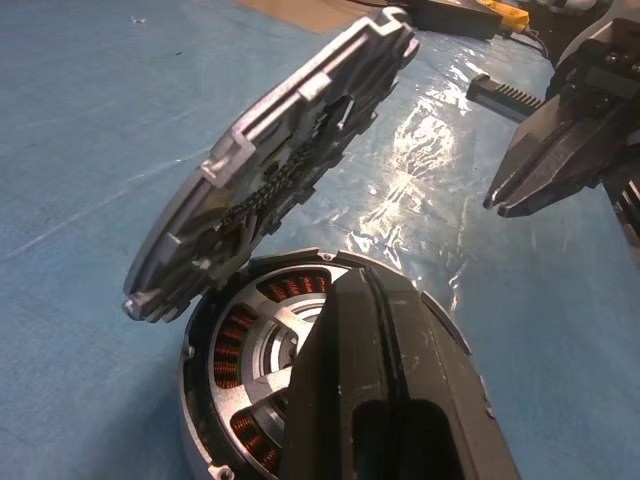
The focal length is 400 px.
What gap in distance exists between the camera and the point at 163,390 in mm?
135

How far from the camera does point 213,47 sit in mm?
394

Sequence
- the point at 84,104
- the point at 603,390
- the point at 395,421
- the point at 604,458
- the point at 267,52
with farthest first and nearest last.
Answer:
the point at 267,52
the point at 84,104
the point at 603,390
the point at 604,458
the point at 395,421

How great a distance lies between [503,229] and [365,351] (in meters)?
0.24

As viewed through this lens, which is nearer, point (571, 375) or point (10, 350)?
point (10, 350)

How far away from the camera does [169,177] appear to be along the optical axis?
223mm

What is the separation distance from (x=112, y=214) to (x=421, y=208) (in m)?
0.18

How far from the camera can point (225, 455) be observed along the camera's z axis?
97 millimetres

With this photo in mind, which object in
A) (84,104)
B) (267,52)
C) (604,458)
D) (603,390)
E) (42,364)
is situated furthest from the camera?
(267,52)

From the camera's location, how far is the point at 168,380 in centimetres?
13.8

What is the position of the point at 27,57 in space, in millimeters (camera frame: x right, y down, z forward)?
(-221, -140, 291)

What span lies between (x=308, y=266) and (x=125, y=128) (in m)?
0.18

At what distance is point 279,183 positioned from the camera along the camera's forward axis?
10.1 centimetres

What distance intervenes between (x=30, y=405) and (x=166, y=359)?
0.04 m

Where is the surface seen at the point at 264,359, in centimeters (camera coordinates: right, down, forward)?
(-1.7, 3.5, 11.7)

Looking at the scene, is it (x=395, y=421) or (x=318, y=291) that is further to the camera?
(x=318, y=291)

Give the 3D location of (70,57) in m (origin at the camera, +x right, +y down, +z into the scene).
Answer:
(-0.198, -0.148, 0.307)

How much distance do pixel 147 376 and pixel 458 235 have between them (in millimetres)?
194

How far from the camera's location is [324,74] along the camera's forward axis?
2.96 inches

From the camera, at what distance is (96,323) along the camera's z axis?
146mm

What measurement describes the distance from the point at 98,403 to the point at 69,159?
0.480 ft

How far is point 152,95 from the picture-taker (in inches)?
11.45

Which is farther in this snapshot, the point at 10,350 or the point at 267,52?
the point at 267,52
